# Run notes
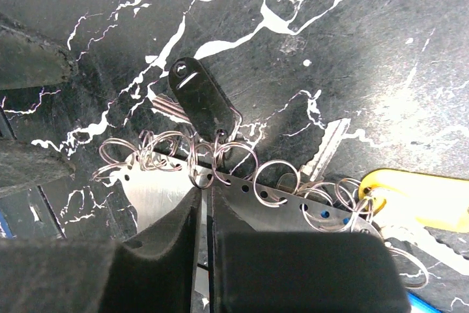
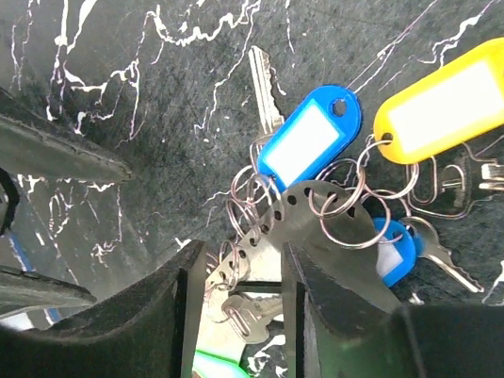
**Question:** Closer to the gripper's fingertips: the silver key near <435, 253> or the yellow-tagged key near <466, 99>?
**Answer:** the silver key

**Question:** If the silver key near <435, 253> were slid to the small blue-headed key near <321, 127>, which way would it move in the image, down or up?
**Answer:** up

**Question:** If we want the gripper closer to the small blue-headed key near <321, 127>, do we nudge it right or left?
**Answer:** right

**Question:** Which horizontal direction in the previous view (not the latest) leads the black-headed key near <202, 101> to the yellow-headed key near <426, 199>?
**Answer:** right

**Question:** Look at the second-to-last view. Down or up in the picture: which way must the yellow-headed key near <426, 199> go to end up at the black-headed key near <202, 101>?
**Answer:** up

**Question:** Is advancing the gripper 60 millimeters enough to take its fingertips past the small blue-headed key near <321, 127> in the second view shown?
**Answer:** yep

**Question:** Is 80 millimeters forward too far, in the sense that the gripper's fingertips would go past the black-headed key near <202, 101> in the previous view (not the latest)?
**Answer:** yep

